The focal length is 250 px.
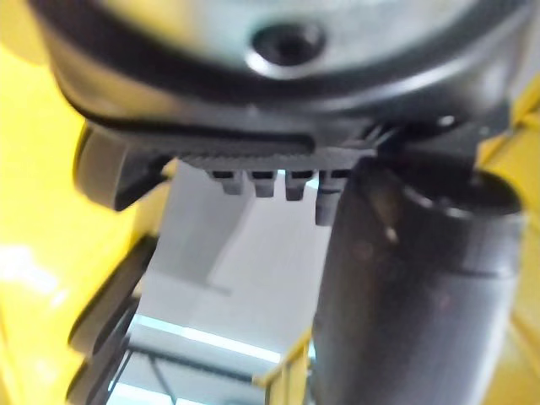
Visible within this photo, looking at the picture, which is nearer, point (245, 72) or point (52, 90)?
point (245, 72)

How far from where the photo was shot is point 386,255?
48 mm

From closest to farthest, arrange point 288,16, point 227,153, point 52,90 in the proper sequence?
point 288,16 → point 227,153 → point 52,90

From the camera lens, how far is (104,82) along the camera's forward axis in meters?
0.05

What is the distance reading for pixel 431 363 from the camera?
0.05 m

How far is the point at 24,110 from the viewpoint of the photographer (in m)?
0.14

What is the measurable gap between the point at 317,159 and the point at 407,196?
0.03 meters

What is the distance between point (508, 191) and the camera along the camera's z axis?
0.153 ft

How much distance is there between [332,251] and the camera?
6.0 centimetres

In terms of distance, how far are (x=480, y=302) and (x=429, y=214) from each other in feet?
0.06

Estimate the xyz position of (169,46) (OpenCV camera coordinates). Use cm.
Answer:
(-2.0, -3.0, 4.4)

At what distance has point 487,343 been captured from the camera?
46mm

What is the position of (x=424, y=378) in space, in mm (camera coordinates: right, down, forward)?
(27, 31, 49)

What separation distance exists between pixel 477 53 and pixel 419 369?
58mm

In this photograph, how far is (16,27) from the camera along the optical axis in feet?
0.36

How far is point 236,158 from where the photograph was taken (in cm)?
7.0

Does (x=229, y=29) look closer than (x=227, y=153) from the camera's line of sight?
Yes

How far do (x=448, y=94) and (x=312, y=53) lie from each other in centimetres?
2.6

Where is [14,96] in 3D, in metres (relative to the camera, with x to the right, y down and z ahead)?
(-0.139, -0.062, 0.127)

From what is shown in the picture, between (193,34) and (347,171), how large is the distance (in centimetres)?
6.8

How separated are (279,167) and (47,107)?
167 mm

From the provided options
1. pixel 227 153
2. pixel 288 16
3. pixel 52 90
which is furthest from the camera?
pixel 52 90
